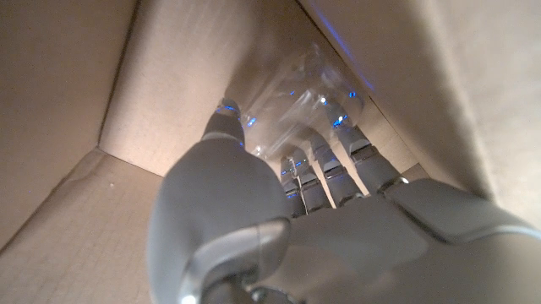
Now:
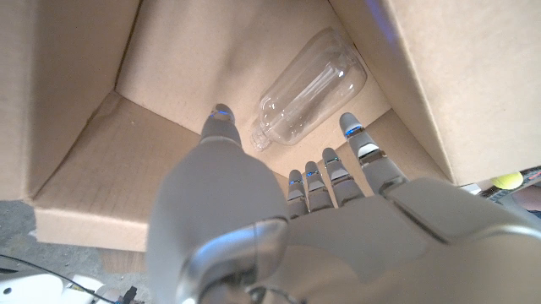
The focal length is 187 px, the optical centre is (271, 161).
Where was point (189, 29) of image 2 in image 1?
[182, 88]
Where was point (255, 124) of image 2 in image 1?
hidden
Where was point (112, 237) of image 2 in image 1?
out of view
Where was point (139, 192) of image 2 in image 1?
[100, 283]
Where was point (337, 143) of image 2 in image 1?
hidden
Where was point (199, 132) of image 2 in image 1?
hidden
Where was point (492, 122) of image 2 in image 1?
out of view
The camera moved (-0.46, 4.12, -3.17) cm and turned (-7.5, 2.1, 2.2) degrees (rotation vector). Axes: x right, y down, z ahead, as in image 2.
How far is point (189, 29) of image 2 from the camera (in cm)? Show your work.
In image 1: (182, 88)
Lens distortion: small, but non-square pixels can throw off triangulation
Depth ≈ 17.4 cm
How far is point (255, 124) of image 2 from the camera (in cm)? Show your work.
In image 1: hidden, so can't triangulate
Depth ≈ 26.4 cm
